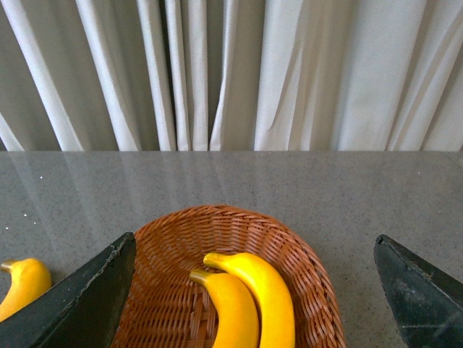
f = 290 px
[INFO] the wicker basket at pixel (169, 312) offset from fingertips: 7.8 cm left, 22.3 cm down and 12.7 cm forward
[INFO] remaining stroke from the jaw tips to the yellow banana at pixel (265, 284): 13.2 cm
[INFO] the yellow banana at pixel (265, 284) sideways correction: 2.8 cm right
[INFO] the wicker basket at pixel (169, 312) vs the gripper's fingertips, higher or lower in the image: lower
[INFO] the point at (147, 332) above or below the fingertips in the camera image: below
